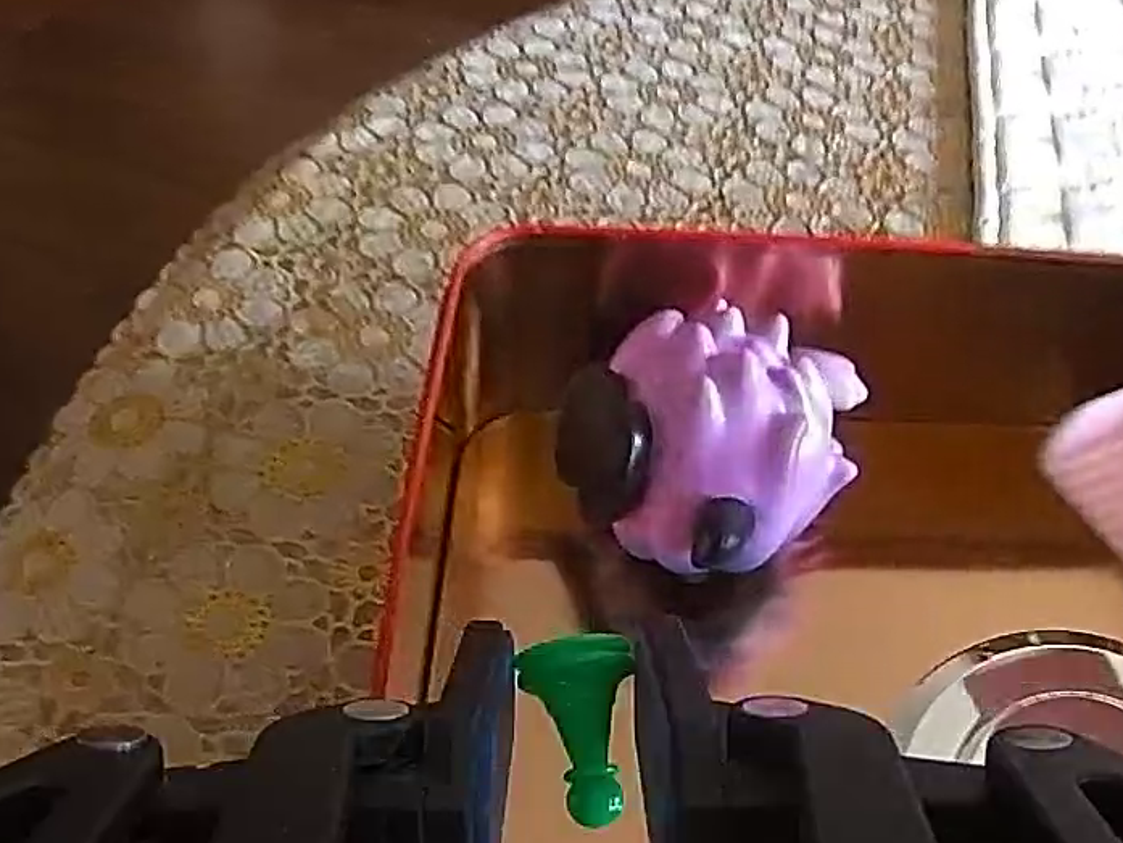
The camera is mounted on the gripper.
What's the camera's distance to the purple toy at <704, 448>?
[A] 31.0 cm
[B] 10.1 cm
[C] 14.6 cm
[D] 21.3 cm
[D] 21.3 cm
Measure the width of the purple toy at <704, 448> from the image.
[A] 9.0 cm
[B] 4.9 cm
[C] 2.7 cm
[B] 4.9 cm
